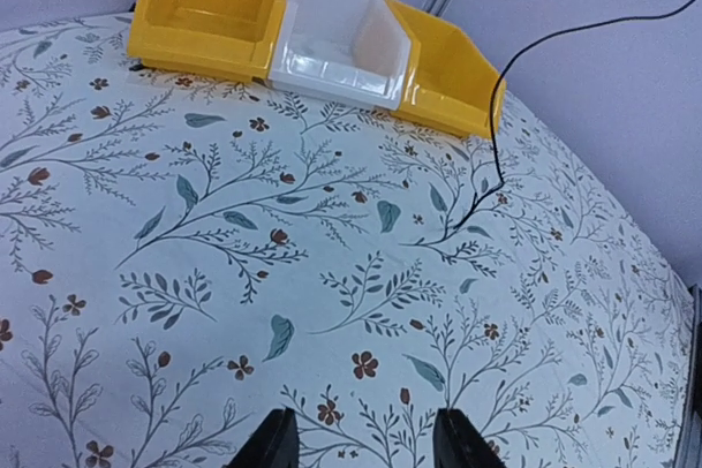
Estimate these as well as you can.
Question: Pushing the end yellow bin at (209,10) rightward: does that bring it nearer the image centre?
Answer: yes

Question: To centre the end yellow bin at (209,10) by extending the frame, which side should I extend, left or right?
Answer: left

